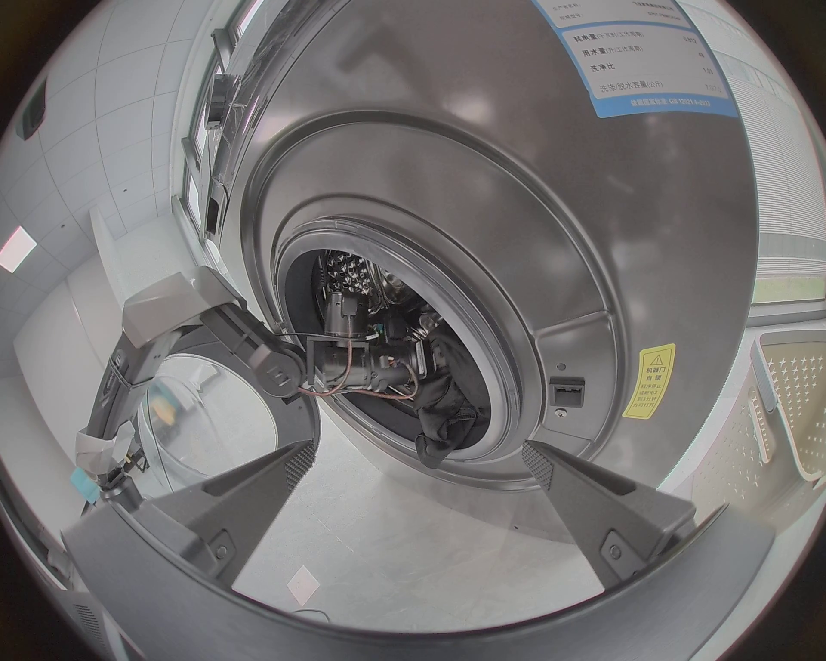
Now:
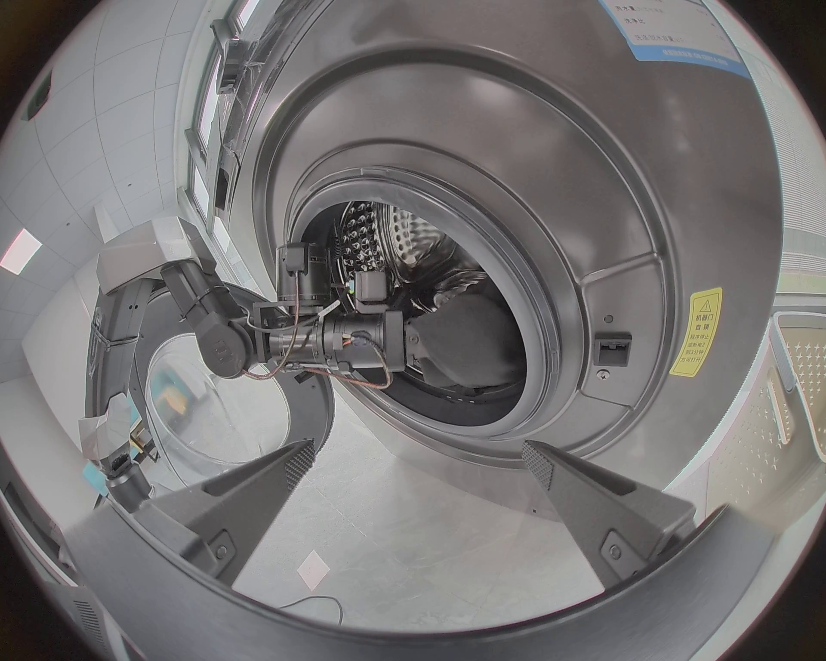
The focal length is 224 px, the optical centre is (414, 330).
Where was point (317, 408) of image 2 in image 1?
[304, 427]
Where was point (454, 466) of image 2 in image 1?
[437, 485]
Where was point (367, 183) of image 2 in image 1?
[341, 235]
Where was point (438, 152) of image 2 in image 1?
[401, 212]
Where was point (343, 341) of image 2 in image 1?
moved
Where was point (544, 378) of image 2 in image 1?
[507, 414]
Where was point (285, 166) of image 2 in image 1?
[269, 205]
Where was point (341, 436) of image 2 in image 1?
[329, 452]
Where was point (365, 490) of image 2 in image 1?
[353, 507]
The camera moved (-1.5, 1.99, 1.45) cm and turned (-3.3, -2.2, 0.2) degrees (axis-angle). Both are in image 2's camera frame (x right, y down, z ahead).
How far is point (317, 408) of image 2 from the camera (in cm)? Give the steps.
In image 1: (304, 427)
Lens distortion: too large to triangulate
Estimated depth ≈ 37.5 cm
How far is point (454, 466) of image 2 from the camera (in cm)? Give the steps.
In image 1: (437, 485)
Lens distortion: too large to triangulate
Estimated depth ≈ 37.5 cm
